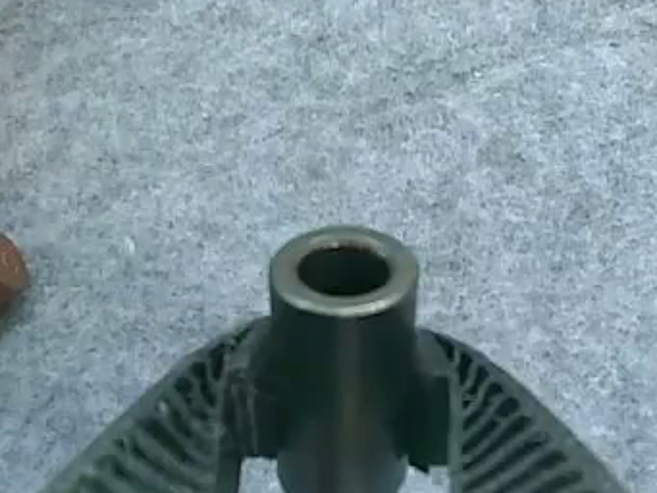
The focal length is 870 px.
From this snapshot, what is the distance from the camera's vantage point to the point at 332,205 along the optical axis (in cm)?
19.9

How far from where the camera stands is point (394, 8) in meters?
0.21

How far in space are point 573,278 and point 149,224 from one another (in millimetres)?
97

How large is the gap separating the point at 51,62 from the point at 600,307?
0.482 ft

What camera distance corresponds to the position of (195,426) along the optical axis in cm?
10.7

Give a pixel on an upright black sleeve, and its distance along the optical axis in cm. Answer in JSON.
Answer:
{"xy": [340, 368], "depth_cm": 11.0}

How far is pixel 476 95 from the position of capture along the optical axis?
7.87 inches

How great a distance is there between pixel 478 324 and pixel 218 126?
0.08m

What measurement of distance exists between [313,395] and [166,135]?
116 mm

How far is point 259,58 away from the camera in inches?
8.47

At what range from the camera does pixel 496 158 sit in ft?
0.64

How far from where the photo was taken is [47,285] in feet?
0.68

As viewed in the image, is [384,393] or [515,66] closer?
[384,393]

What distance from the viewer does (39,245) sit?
0.21m

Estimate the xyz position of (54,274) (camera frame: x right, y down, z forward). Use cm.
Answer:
(-6.1, 0.6, 20.9)

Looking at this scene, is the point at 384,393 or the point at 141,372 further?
the point at 141,372

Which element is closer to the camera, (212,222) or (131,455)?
(131,455)

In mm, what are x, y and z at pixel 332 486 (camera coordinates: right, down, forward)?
(1, 32, 121)
